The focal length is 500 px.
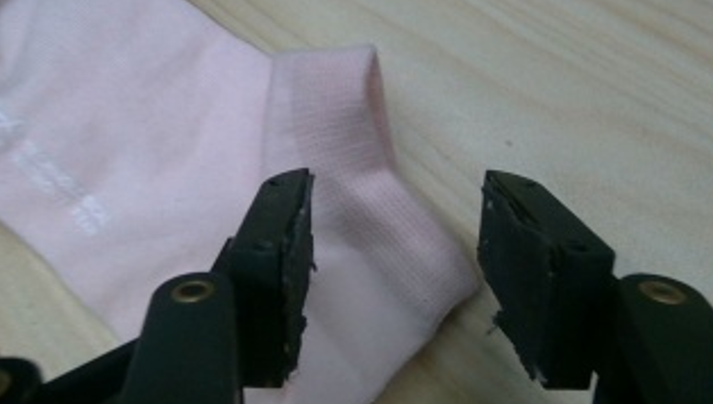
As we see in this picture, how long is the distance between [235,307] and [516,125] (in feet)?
0.302

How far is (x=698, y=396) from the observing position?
0.051 metres

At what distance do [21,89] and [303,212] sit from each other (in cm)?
10.4

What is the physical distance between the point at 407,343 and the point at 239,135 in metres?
0.067

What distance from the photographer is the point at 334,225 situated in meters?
0.105

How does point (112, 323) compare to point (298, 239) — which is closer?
point (298, 239)

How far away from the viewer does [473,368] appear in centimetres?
11.3

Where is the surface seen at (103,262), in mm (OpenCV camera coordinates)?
(-66, 16, 130)

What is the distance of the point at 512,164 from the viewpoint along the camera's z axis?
0.126 meters

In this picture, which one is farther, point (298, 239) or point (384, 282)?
point (384, 282)

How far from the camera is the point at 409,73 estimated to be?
136 millimetres

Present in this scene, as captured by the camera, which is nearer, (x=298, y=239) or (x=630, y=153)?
(x=298, y=239)

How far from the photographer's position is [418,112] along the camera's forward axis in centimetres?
13.3

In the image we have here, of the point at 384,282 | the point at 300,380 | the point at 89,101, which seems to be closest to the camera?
the point at 300,380

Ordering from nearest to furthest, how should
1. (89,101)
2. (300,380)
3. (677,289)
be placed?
(677,289) → (300,380) → (89,101)

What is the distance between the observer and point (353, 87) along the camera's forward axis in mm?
102

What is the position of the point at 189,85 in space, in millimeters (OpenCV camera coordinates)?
(-49, -34, 142)

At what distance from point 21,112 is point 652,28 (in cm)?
17.4

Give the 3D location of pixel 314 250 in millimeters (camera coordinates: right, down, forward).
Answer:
(-9, 10, 103)

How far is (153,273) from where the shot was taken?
0.370 feet

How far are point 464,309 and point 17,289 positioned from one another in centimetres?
11.6

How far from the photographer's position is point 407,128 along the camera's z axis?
0.432ft
